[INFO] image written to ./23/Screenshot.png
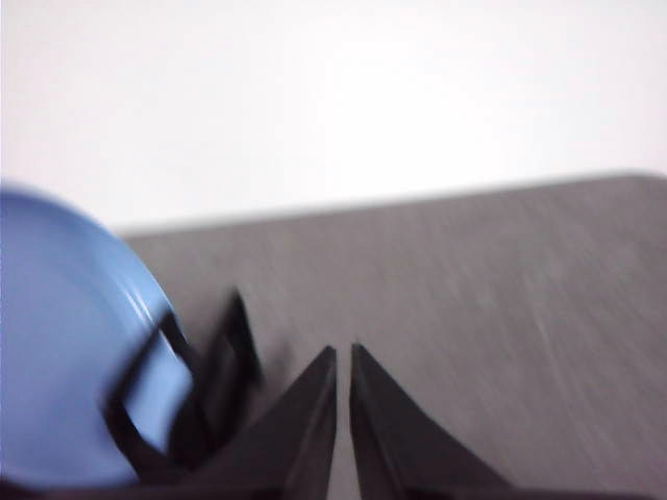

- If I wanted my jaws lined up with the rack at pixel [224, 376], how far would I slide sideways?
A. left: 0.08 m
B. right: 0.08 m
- A
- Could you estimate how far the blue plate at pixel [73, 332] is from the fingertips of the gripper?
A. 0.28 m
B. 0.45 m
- A
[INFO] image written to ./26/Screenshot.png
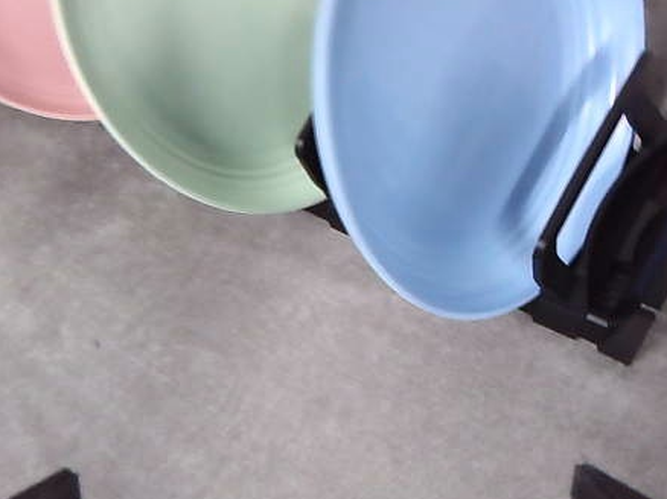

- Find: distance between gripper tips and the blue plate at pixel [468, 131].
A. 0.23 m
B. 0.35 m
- A
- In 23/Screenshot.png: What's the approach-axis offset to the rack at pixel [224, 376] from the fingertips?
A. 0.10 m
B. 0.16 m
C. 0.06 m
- B
